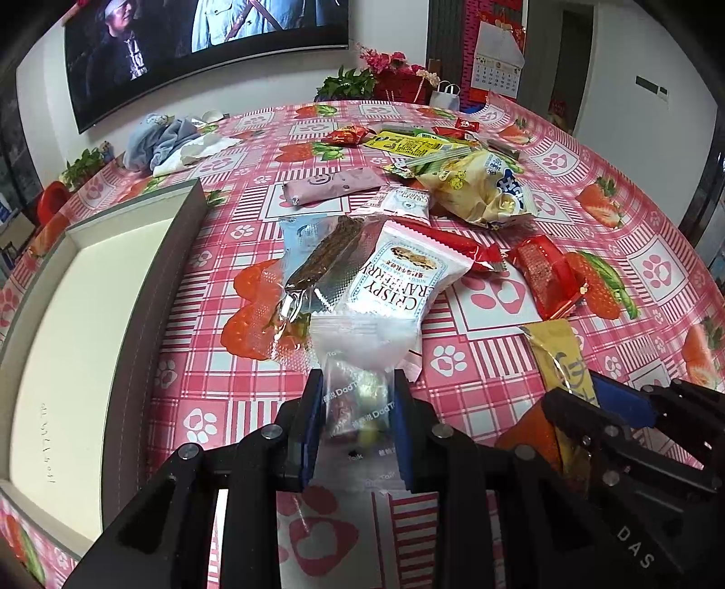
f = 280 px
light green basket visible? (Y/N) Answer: N
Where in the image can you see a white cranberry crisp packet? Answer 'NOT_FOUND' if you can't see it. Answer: x=403, y=276
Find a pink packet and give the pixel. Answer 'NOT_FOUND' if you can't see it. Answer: x=335, y=184
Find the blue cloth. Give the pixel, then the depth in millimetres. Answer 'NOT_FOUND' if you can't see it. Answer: x=162, y=142, 306 mm
